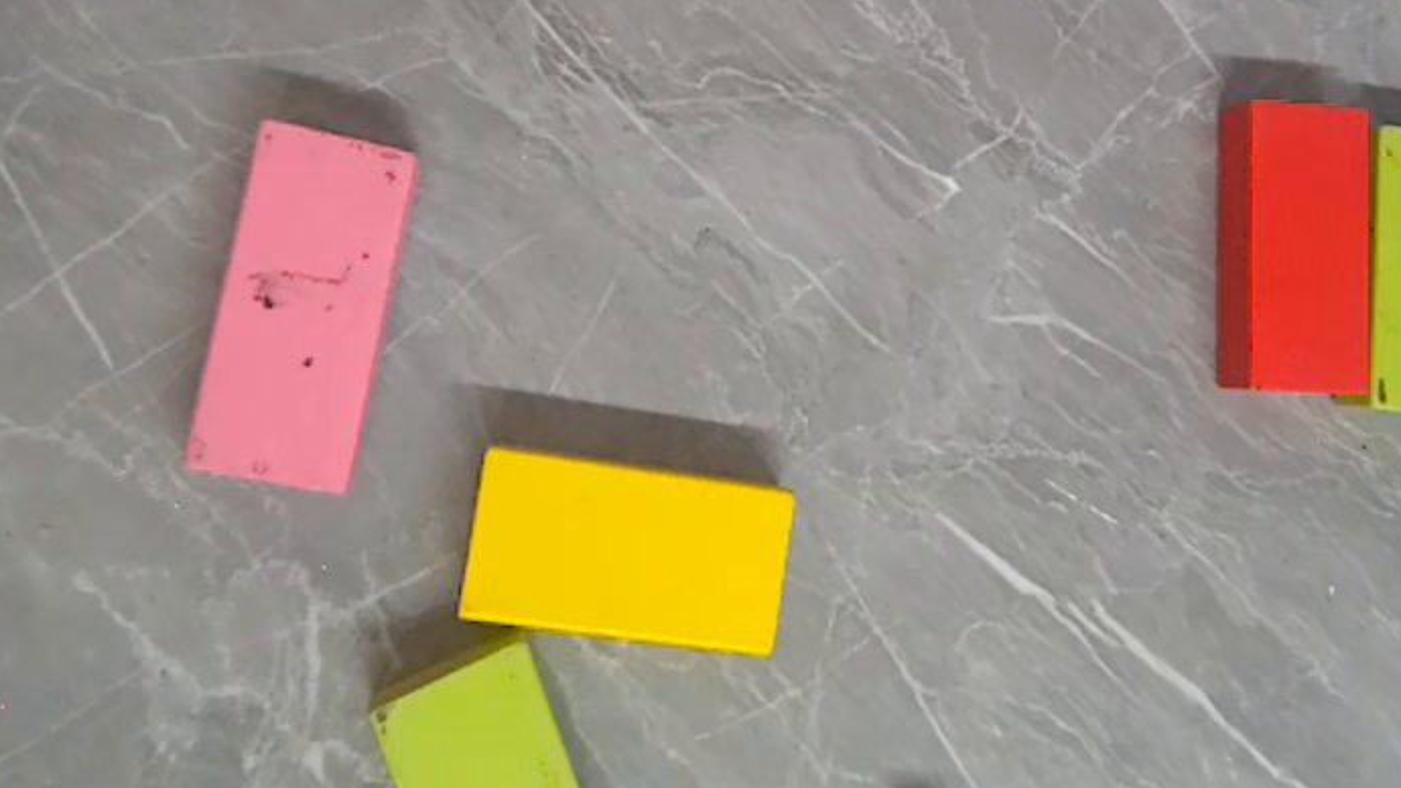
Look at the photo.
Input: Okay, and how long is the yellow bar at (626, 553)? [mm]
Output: 60
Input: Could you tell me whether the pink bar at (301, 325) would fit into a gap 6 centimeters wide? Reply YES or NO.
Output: YES
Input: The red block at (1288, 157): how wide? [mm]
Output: 34
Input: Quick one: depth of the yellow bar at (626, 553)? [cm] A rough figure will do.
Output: 26
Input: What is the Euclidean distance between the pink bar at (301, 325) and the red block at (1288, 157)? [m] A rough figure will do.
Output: 0.21
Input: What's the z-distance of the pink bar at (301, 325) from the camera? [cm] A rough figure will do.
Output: 25
